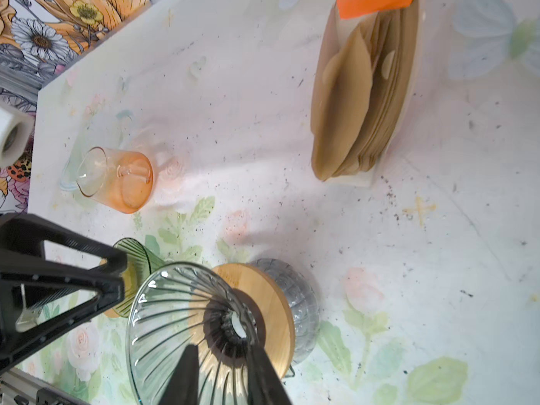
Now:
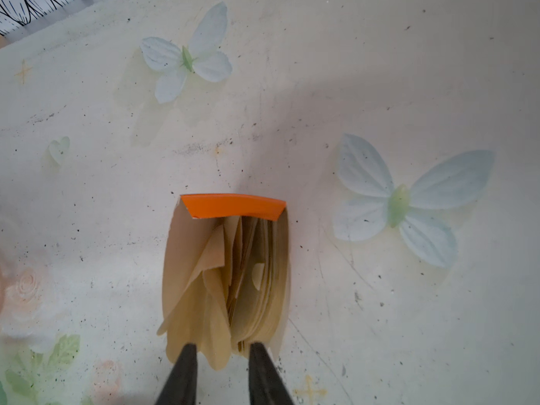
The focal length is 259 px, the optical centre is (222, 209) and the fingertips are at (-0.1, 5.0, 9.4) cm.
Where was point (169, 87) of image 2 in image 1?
out of view
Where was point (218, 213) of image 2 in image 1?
[361, 11]
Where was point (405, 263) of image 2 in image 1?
[526, 87]
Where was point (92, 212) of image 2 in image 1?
[224, 106]
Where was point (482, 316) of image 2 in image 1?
out of view
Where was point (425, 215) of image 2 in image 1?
out of view
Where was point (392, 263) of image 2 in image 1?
[512, 89]
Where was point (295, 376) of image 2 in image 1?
[405, 198]
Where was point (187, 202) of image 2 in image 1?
[338, 5]
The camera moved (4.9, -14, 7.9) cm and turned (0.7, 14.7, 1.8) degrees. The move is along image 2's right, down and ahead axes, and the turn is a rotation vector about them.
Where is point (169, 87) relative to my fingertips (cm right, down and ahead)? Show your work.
Same point in image 1: out of view, so can't triangulate
Estimated depth ≈ 28.2 cm
Right of the camera ≈ -5.8 cm
Down from the camera ≈ -12.4 cm
From the fingertips = (right, down, depth) − fingertips = (-5.8, -12.4, 28.2) − (-0.1, 5.0, 9.4) = (-5.7, -17.4, 18.8) cm
Between the fingers? no
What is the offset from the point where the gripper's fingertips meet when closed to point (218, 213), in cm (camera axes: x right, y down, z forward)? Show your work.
Same point in image 1: (361, 11)
Lens distortion: small, but non-square pixels can throw off triangulation
Estimated depth ≈ 12.9 cm
Right of the camera = (x − centre x) × depth ÷ focal length = (218 − 222) × 12.9 ÷ 259 = -0.2 cm
Down from the camera = (y − centre y) × depth ÷ focal length = (213 − 209) × 12.9 ÷ 259 = 0.2 cm
From the fingertips = (right, down, depth) − fingertips = (-0.2, 0.2, 12.9) − (-0.1, 5.0, 9.4) = (-0.1, -4.8, 3.5) cm
Between the fingers? no
